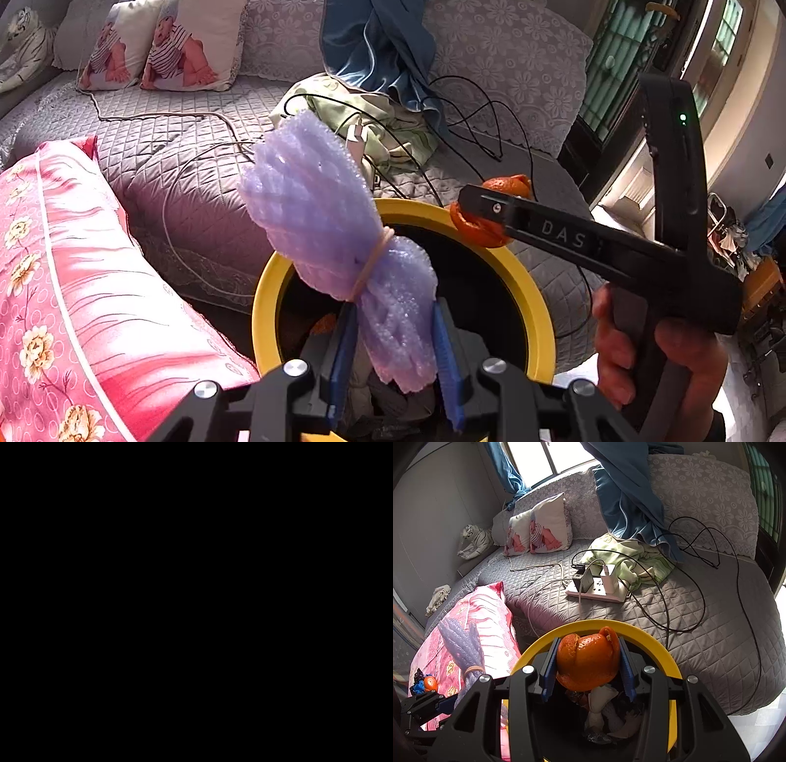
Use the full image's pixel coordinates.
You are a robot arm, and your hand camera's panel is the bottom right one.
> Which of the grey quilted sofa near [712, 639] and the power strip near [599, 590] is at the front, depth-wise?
The grey quilted sofa.
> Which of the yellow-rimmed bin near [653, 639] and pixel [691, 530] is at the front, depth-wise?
The yellow-rimmed bin near [653, 639].
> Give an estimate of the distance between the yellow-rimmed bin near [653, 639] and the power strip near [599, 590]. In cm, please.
26.3 cm.
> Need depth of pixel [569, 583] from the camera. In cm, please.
51.8 cm.
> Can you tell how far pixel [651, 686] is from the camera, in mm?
64 mm.
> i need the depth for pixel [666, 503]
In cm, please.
51.3 cm.
